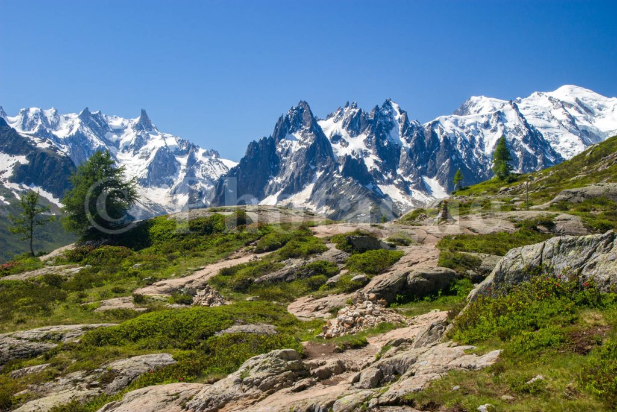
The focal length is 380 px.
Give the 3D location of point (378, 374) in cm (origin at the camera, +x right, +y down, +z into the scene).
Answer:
(195, 471, 1070)

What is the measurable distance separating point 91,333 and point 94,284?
1328 centimetres

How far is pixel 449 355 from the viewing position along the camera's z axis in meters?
10.5

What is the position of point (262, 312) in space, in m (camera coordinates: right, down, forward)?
(-2.56, 5.92, 21.17)

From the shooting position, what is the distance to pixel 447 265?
24844 mm

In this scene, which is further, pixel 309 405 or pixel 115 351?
pixel 115 351

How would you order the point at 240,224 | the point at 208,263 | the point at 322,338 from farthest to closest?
1. the point at 240,224
2. the point at 208,263
3. the point at 322,338

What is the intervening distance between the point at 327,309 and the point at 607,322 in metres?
15.4

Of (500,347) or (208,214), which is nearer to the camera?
(500,347)

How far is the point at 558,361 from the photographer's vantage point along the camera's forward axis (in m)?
8.53

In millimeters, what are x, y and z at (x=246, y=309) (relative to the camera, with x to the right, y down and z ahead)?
(-3458, 5747, 21156)

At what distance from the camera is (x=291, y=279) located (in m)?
29.2

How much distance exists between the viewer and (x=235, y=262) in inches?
1331

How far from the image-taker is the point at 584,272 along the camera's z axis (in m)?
11.8

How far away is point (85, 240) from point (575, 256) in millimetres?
46956

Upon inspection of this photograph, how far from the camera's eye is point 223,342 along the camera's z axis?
16359mm

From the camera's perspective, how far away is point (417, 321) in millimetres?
18359

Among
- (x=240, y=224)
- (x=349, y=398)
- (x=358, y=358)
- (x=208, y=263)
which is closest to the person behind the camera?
(x=349, y=398)

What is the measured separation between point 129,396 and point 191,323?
6523 mm

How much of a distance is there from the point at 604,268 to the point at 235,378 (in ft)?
38.4

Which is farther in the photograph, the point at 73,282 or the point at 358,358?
the point at 73,282

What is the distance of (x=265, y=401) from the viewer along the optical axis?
1049cm

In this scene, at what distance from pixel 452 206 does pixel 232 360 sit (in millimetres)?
55340
